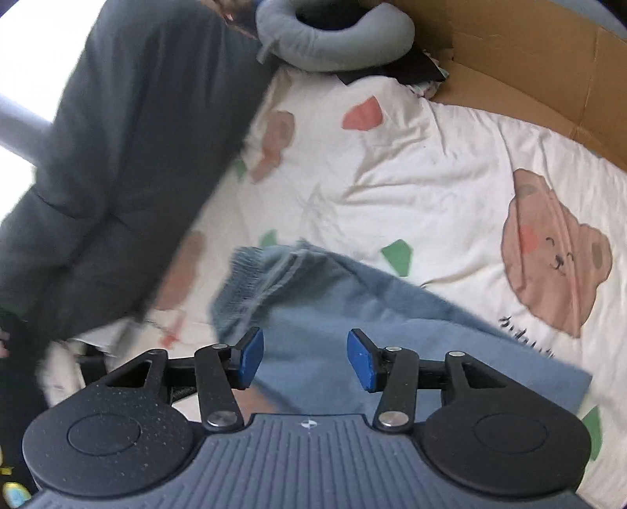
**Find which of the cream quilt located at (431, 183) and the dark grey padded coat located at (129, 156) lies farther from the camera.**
the dark grey padded coat

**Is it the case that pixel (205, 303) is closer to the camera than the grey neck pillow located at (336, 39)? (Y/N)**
N

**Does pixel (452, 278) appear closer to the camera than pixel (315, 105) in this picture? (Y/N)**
Y

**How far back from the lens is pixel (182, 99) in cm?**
41.0 cm

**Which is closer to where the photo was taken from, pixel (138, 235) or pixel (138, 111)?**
pixel (138, 111)

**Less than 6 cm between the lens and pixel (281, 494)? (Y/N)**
Y

